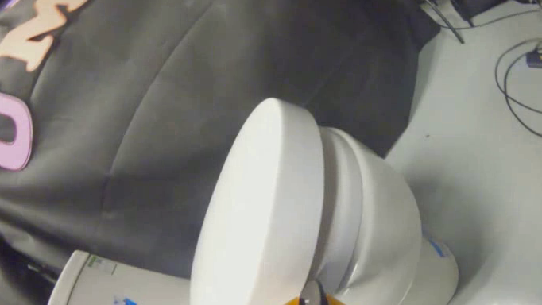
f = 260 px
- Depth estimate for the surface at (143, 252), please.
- 76.0 centimetres
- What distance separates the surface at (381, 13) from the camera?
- 63.6 centimetres
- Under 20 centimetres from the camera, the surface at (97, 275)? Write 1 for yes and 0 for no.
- 0
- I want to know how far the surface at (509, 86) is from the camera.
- 42.6 centimetres
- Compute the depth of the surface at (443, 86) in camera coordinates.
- 66.4 centimetres
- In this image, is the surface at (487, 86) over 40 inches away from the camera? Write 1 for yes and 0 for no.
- 0
